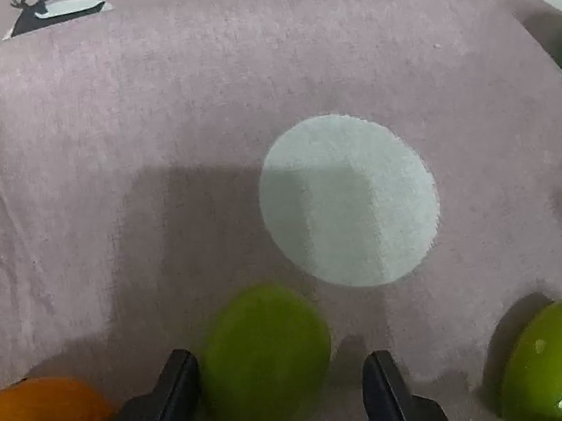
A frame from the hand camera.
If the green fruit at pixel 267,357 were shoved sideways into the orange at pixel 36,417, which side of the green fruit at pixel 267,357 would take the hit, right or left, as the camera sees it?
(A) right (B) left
B

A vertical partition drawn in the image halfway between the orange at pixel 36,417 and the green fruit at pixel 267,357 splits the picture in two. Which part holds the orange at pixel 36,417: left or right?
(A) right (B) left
B

